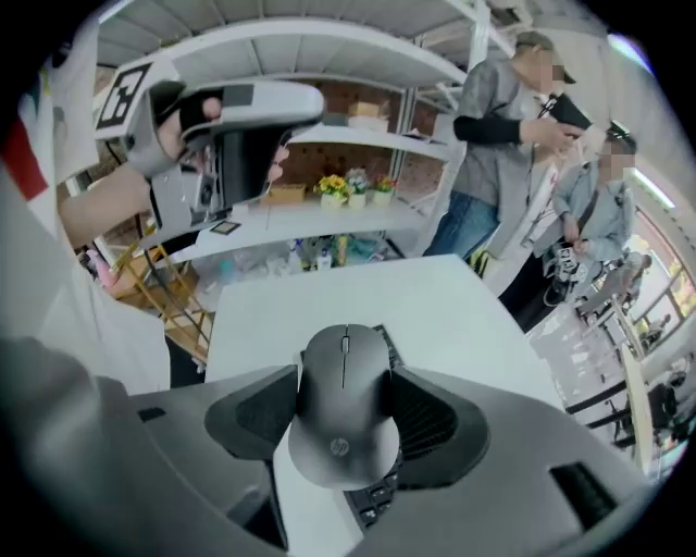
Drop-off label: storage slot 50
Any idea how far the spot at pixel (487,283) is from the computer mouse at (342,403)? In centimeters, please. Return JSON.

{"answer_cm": 210.8}

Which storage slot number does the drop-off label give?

Slot 50

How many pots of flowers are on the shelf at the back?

There are three pots of flowers.

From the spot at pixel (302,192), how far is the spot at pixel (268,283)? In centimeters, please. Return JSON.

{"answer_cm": 84.2}

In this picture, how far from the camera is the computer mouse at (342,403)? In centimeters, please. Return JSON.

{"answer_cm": 8.9}

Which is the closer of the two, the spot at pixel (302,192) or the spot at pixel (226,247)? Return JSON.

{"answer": "spot at pixel (226,247)"}

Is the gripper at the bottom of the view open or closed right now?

Closed around an object

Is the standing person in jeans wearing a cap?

Yes, they are

